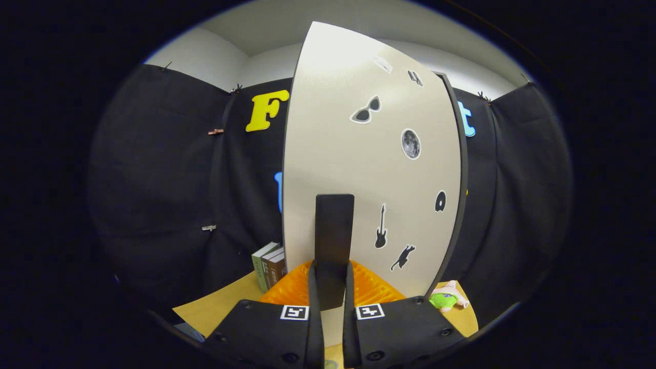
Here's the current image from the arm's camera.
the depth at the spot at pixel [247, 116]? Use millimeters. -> 766 mm
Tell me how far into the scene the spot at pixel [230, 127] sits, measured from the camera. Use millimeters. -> 774 mm
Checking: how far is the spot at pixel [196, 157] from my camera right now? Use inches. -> 26.1 in
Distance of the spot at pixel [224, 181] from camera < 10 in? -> no
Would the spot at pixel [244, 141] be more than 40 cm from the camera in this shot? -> yes
